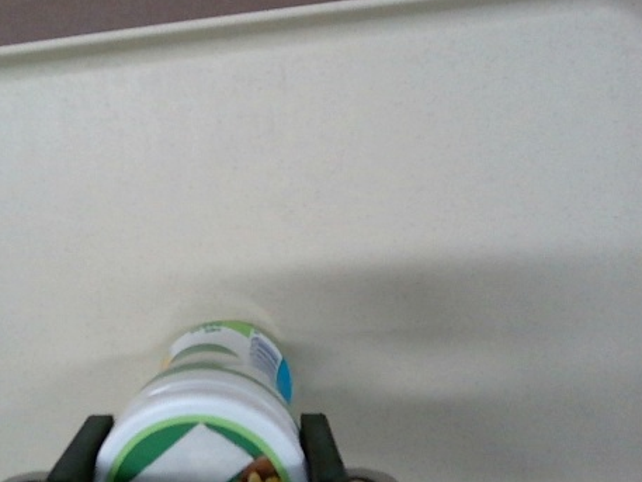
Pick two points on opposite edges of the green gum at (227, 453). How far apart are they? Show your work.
Physical size: about 4.9 cm
Opposite edges: (99, 453), (304, 453)
Size in the image = 304 - 99 = 205 px
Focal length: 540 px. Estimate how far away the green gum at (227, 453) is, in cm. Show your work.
Depth = focal length * physical size / size in the image = 540 * 4.9 / 205 = 12.9 cm
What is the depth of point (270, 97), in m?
0.205
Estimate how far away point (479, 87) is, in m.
0.199
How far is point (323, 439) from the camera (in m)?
0.128
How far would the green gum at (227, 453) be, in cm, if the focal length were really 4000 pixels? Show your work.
Depth = focal length * physical size / size in the image = 4000 * 4.9 / 205 = 95.6 cm
